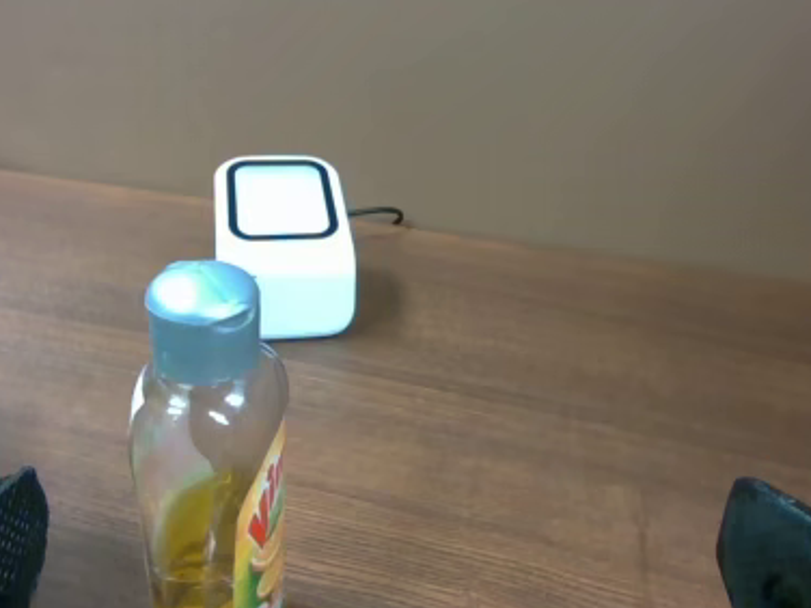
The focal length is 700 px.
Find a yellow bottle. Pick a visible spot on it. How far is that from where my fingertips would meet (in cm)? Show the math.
Where the fingertips would meet: at (382, 511), depth ≈ 9.5 cm
Yellow bottle: at (214, 389), depth ≈ 19.6 cm
Ahead = object depth − fingertip depth = 19.6 − 9.5 = 10.1 cm
Right of the fingertips ≈ -4.7 cm
Down from the fingertips ≈ 0.3 cm
Straight-line distance = √(ahead² + right² + down²) = √(10.1² + (-4.7)² + 0.3²) = 11.1 cm
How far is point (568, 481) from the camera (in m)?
0.362
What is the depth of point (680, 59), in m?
0.540
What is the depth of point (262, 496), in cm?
21.1
